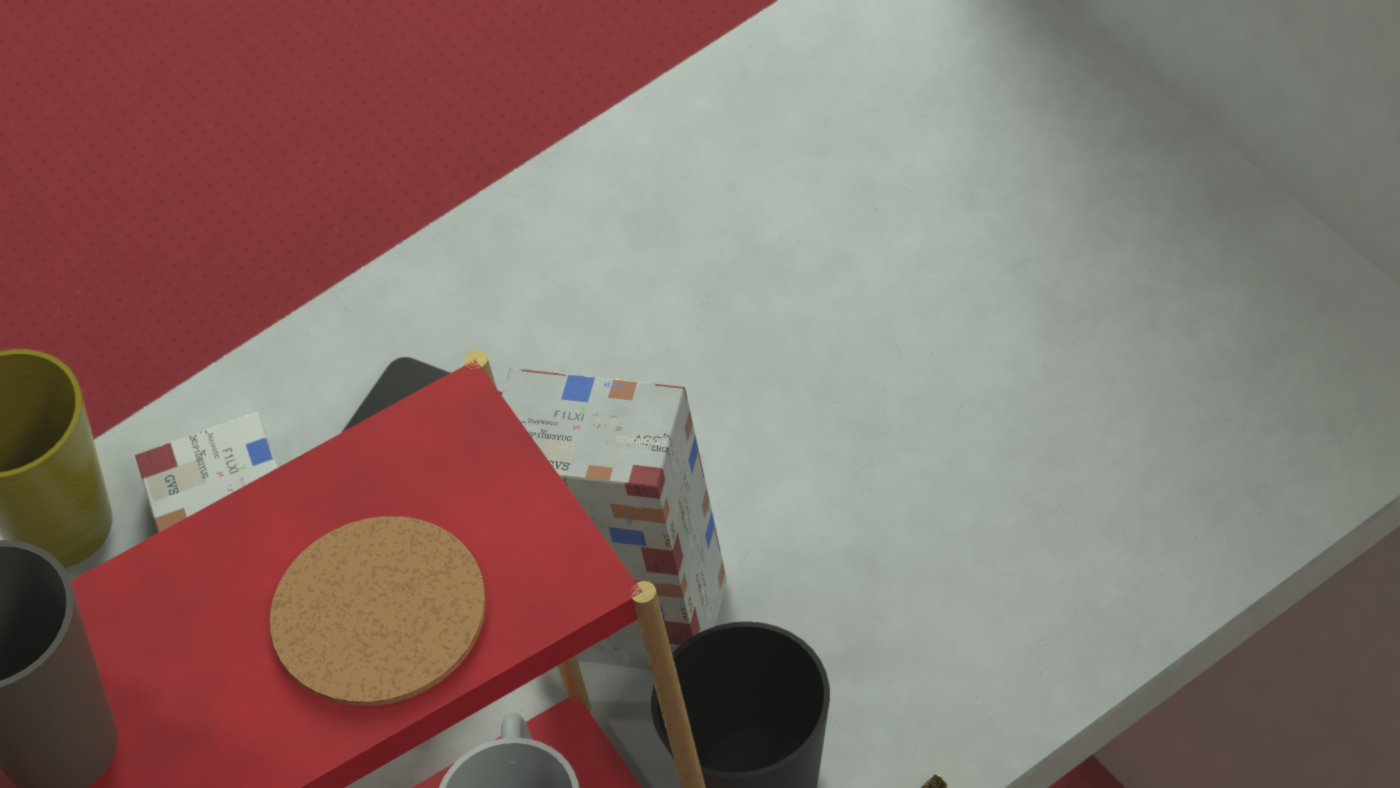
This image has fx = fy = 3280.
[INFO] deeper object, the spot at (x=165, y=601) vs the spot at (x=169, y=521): The spot at (x=169, y=521)
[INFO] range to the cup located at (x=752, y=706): 1.73 m
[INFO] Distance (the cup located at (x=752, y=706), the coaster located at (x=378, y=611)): 0.35 m
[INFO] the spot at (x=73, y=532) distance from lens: 1.83 m
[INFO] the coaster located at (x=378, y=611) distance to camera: 1.43 m
